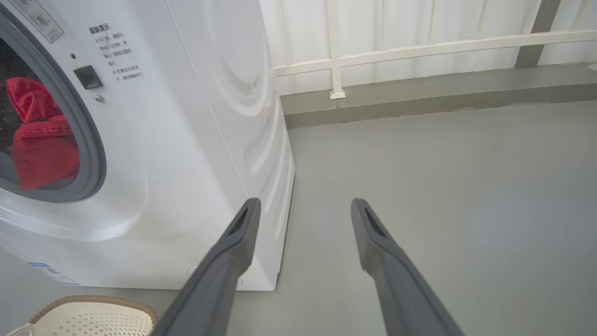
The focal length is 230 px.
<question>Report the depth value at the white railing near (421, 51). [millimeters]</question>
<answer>902 mm.</answer>
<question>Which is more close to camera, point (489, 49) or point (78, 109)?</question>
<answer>Point (78, 109).</answer>
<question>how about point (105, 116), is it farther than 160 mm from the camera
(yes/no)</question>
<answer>Yes.</answer>
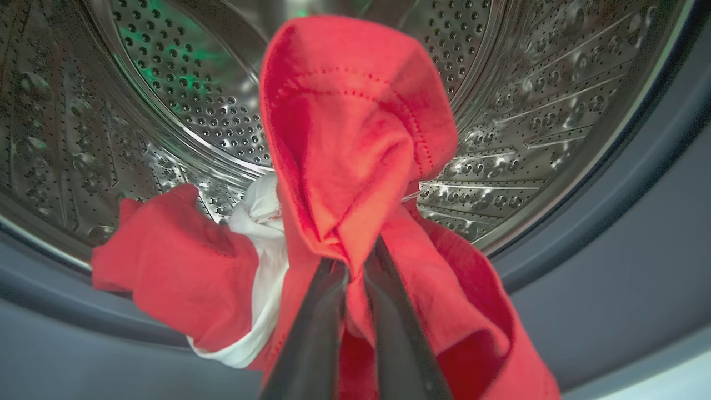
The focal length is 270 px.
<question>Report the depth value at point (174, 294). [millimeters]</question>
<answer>146 mm.</answer>
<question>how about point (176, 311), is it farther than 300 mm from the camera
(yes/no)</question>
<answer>No.</answer>
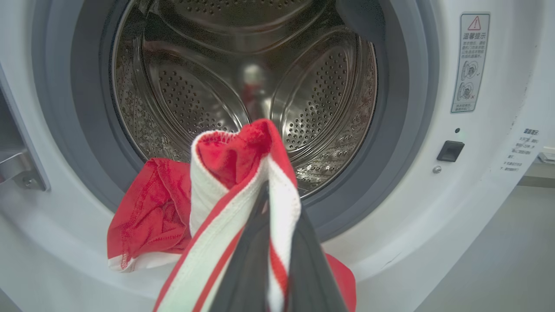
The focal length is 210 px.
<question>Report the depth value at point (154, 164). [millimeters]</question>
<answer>248 mm.</answer>
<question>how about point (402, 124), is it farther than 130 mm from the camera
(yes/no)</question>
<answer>Yes.</answer>
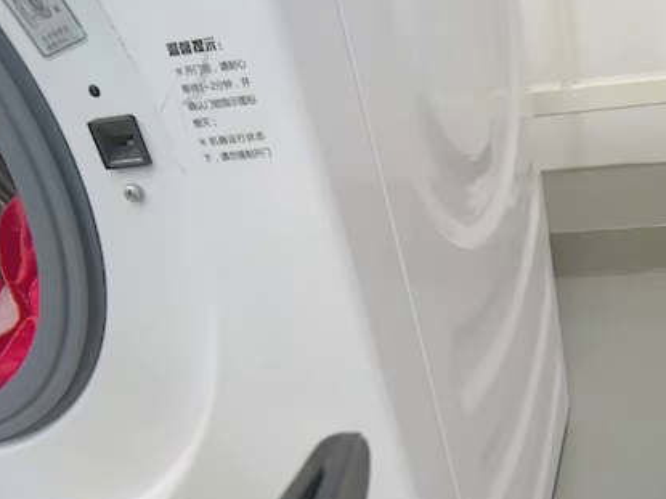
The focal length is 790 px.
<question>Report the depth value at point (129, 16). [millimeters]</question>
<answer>316 mm.</answer>
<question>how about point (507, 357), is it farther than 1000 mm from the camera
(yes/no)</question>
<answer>No.</answer>
